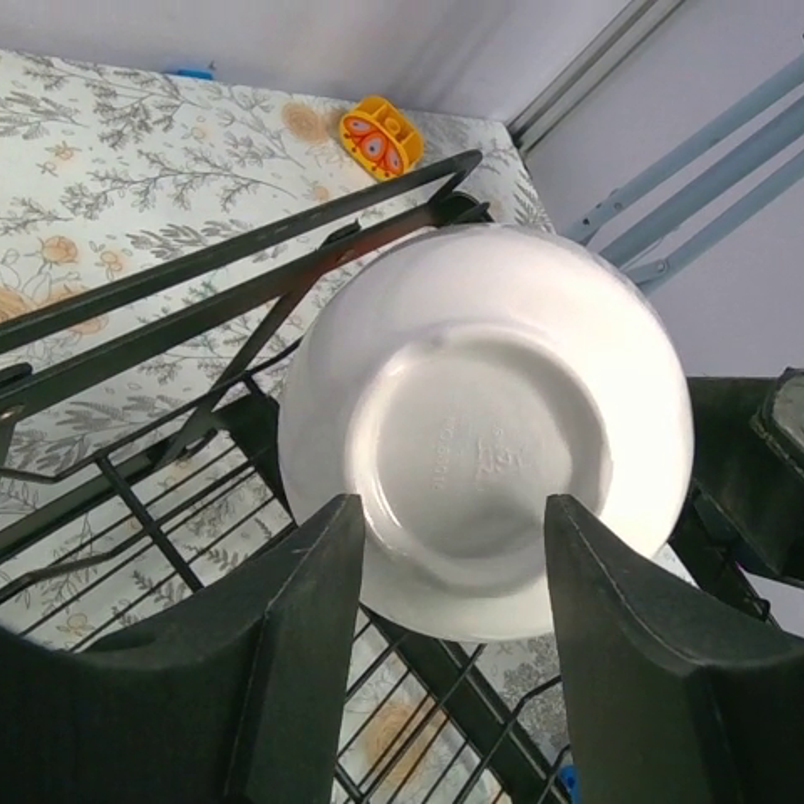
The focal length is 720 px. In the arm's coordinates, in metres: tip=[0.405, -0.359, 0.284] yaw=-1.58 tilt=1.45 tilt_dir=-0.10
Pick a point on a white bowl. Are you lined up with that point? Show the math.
White bowl: at (486, 386)
Going straight down, the gripper lands at: (109, 687)
Gap right in the picture: about 0.011 m
Gap up in the picture: about 0.034 m
Picture right, in the arm's axes = (cos(yaw), sin(yaw)) = (cos(-1.58), sin(-1.58)) = (-0.009, -1.000)
Picture up, in the arm's axes = (-sin(yaw), cos(yaw)) = (1.000, -0.009)
Move = gap right * picture right + gap up * picture up = 0.011 * (-0.009, -1.000) + 0.034 * (1.000, -0.009) = (0.034, -0.011) m
New position = tip + move = (0.405, -0.359) + (0.034, -0.011) = (0.439, -0.370) m
Distance to move = sqrt(0.034^2 + (-0.011)^2) = 0.036 m
Lined up (within 0.02 m)? 0.036 >= 0.02, so no
